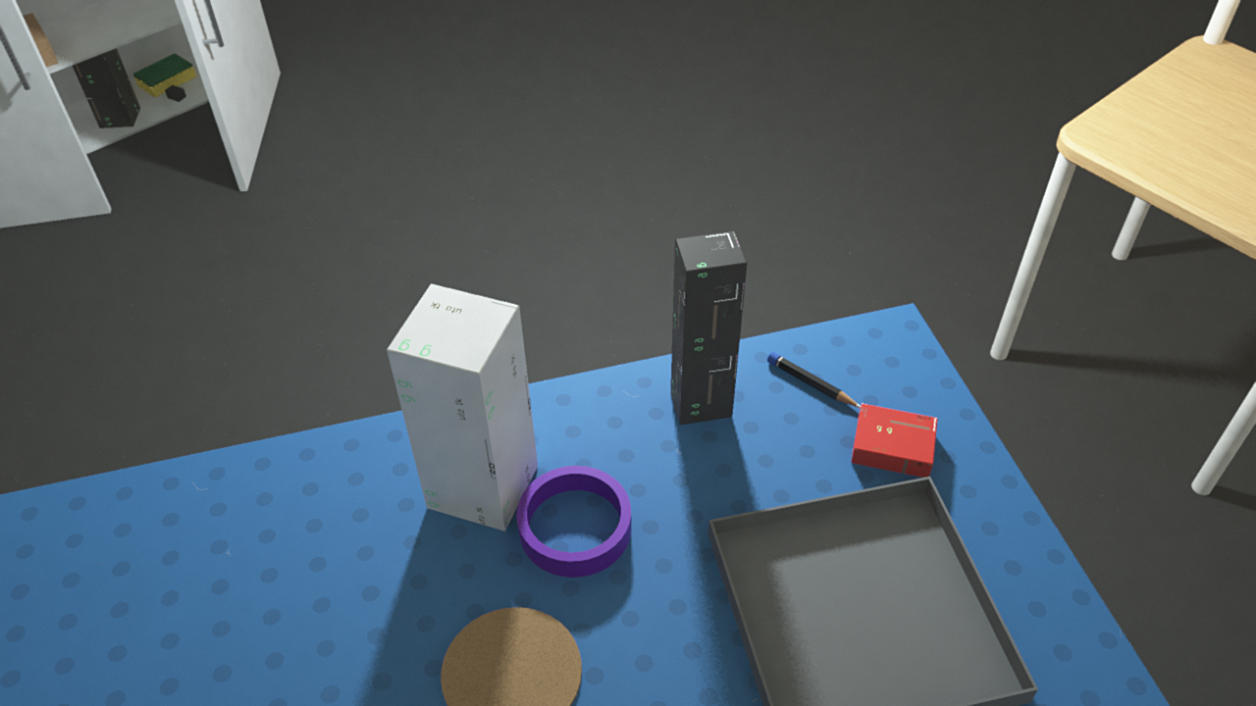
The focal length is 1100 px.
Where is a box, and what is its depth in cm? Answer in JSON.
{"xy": [706, 326], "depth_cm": 88.6}
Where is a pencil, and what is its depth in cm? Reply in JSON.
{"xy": [810, 378], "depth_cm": 99.7}
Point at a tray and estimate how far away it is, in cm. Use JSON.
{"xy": [866, 604], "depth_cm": 85.0}
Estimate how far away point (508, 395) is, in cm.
82.8
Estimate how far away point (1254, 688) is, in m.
1.498
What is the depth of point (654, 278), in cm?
205.2
